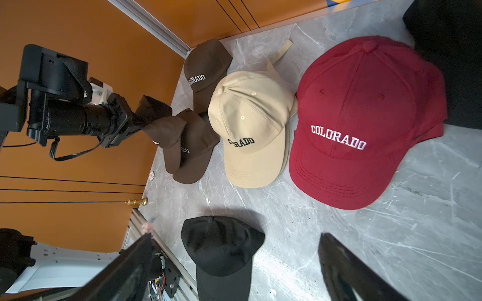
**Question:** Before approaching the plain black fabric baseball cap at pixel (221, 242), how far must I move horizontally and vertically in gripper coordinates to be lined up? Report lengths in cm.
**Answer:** 3.1 centimeters left, then 23.8 centimeters down

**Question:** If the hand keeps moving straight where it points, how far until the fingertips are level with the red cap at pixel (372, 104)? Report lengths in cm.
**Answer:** around 15.2 centimeters

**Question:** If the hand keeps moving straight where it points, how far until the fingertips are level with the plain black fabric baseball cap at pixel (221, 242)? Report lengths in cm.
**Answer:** around 17.0 centimeters

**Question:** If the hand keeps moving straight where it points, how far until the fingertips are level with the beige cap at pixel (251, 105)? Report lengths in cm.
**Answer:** around 27.9 centimeters

